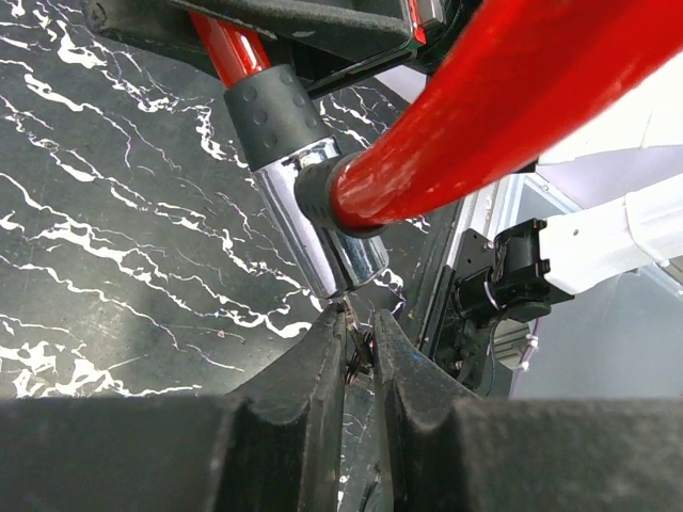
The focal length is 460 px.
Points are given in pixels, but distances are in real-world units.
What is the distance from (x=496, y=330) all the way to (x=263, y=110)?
515 millimetres

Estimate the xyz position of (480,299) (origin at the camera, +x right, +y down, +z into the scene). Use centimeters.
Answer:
(15.5, 4.8, 50.6)

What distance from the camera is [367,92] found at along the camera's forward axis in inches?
24.40

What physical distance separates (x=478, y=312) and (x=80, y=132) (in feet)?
1.441

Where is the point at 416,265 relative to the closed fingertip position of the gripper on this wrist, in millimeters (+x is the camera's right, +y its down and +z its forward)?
(85, -8, 399)

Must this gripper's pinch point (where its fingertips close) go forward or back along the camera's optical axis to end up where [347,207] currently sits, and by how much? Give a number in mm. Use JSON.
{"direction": "back", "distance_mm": 50}

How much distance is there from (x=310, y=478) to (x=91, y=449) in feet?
0.126

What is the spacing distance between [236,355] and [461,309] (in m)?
0.263

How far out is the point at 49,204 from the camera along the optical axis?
1.303 ft

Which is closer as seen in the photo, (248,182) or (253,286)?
(253,286)

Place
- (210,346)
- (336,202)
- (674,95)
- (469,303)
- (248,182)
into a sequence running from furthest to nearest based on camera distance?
(469,303) > (248,182) > (210,346) > (674,95) > (336,202)

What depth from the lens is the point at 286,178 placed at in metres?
0.115

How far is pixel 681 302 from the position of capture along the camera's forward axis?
0.783 m

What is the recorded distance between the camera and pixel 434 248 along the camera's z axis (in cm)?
57.2

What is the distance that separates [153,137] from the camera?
461 mm

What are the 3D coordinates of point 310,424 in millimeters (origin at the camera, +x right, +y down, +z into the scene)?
(-4, 24, 65)

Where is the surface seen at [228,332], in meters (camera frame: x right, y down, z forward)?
(-0.101, 0.069, 0.422)

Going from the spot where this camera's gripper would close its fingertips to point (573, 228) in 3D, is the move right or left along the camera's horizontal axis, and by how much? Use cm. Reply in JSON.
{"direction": "right", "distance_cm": 20.6}

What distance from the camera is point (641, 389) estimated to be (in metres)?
0.649

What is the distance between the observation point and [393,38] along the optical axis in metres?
0.137

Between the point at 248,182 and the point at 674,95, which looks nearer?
the point at 674,95

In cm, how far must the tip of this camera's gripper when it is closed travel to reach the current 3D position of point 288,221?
4.6

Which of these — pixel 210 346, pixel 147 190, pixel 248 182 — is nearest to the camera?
pixel 210 346

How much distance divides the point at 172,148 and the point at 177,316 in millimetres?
170

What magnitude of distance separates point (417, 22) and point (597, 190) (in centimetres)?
68.1

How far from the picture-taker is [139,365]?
0.381m

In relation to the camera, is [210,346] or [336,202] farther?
[210,346]
